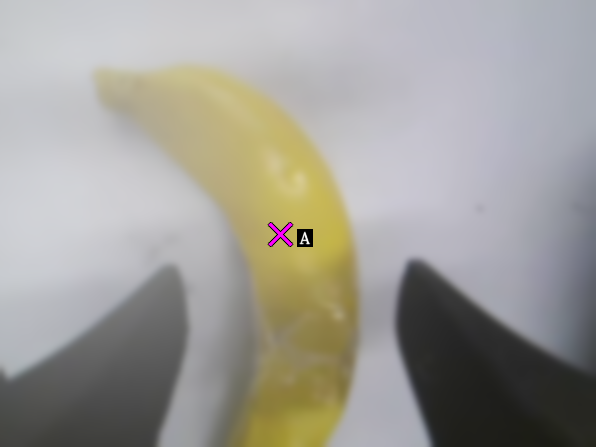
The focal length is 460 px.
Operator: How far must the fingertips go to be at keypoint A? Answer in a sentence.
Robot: The Euclidean distance from the gripper fingertips to keypoint A is 1.0 inches.
